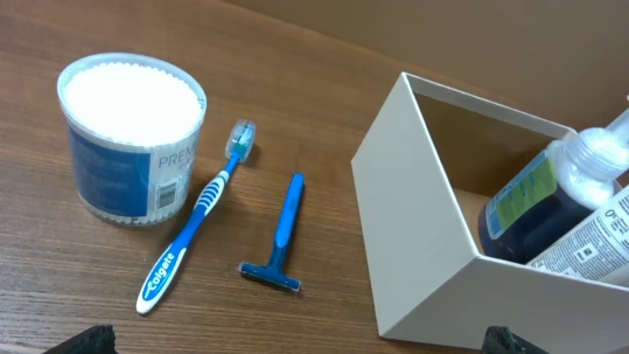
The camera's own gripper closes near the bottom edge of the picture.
| the white Pantene tube at (615, 250) separation from fingertips | 0.26 metres |
| lateral move to align with the box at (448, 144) | right by 0.14 metres |
| forward gap from the fingertips along the tool axis to the box | 0.28 metres |
